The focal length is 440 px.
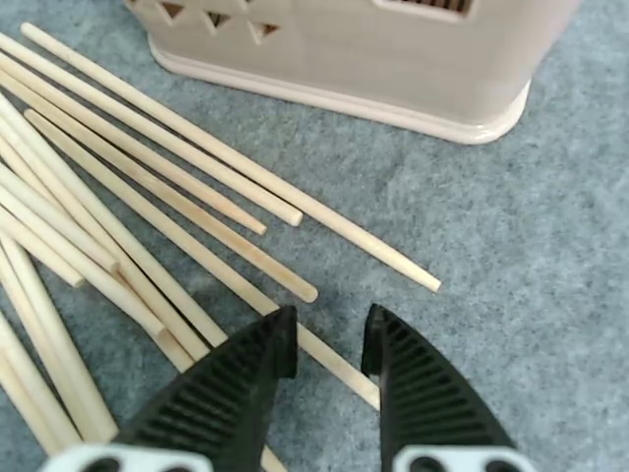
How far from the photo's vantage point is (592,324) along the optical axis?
0.138m

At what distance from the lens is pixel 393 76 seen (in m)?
0.136

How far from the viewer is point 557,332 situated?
0.138m

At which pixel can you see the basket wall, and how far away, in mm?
[393, 59], 127 mm

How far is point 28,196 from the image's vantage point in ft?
0.515

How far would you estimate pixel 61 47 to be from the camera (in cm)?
17.4

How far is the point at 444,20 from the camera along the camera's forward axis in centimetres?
10.6

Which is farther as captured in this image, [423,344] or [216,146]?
[216,146]

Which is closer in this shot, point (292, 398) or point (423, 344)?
point (423, 344)

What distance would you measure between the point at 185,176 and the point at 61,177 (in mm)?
45

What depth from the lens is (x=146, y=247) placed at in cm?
15.6

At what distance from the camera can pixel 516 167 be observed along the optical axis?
152mm

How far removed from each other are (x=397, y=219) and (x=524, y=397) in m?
0.067

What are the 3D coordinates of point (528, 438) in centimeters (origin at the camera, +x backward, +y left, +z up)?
(-13.1, -5.9, -6.0)

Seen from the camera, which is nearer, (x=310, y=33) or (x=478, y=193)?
(x=310, y=33)

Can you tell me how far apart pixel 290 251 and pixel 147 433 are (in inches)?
3.20

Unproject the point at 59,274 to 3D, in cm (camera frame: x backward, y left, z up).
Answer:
(-14.8, 8.9, -1.3)

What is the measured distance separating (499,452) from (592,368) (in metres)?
0.077
